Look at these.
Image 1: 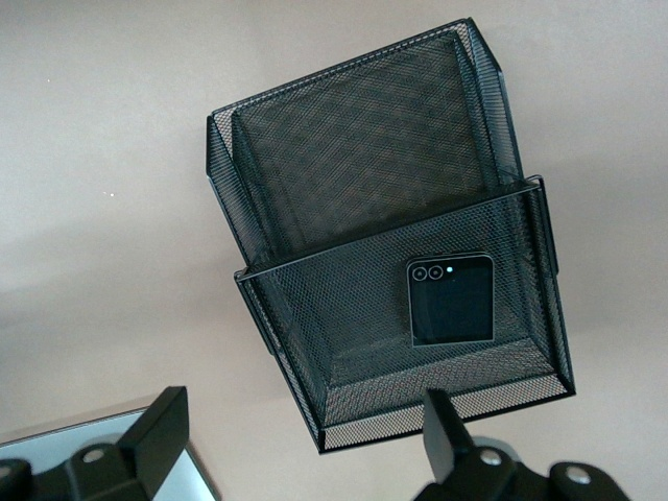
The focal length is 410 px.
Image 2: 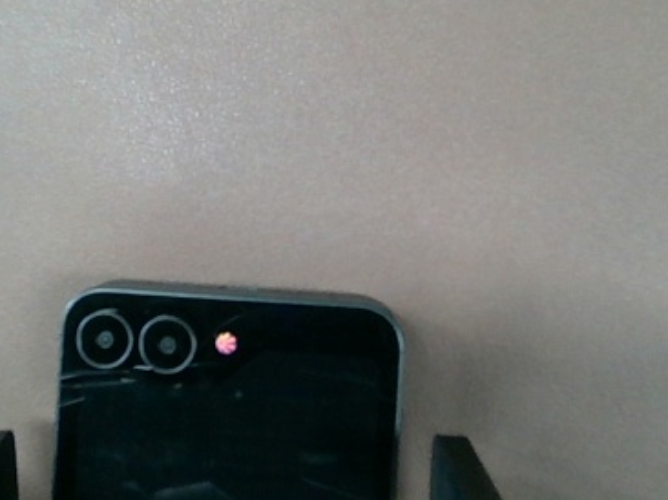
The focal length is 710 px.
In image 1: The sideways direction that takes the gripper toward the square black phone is right.
